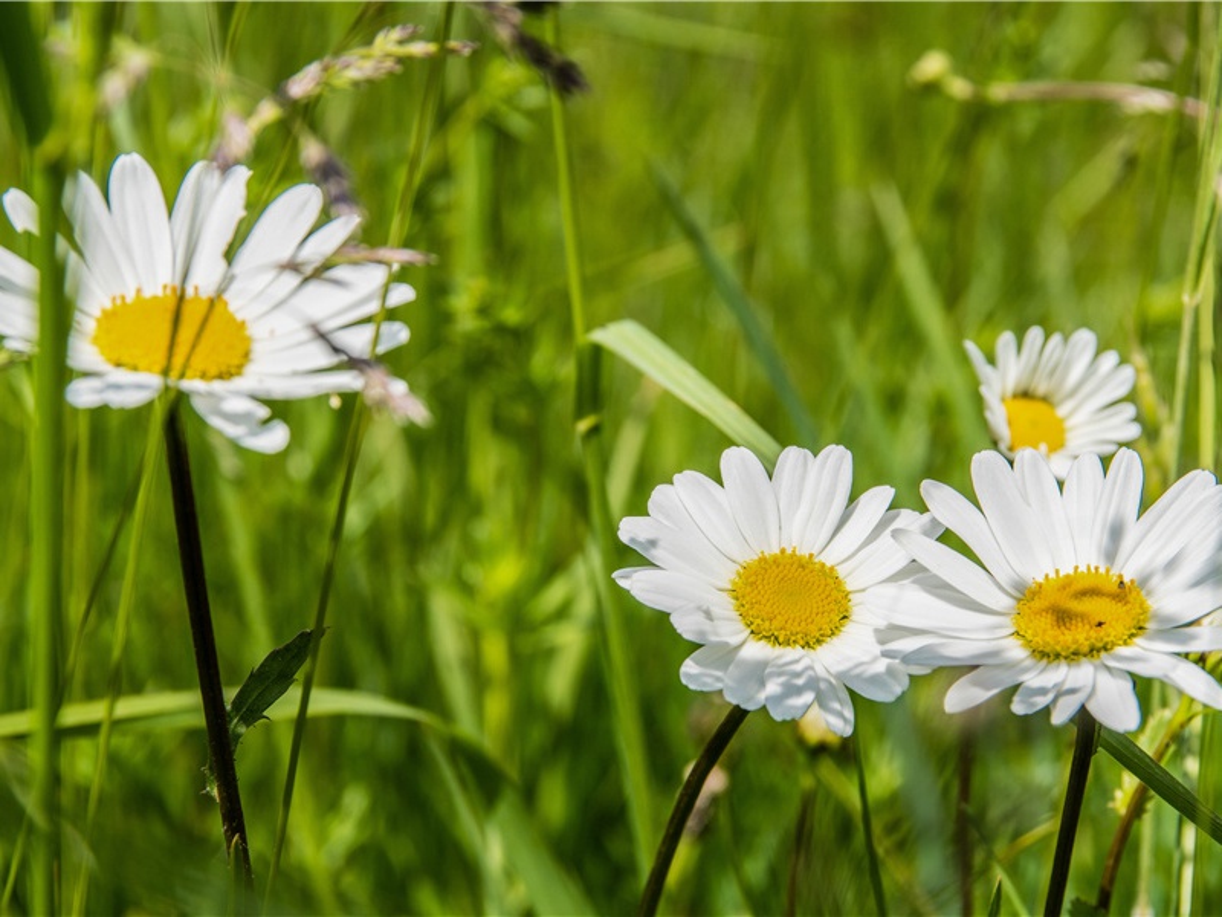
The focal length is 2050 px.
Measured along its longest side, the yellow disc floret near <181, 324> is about 2 cm.
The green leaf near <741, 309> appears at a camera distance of 34 cm.
